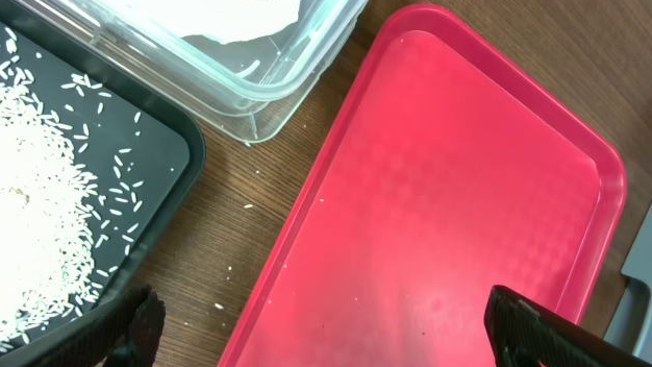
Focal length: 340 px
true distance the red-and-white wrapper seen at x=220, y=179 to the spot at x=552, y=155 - Not visible
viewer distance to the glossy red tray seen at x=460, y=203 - 284 millimetres
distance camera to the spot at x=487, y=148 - 291 millimetres
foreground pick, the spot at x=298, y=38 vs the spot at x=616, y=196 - The spot at x=298, y=38
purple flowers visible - No
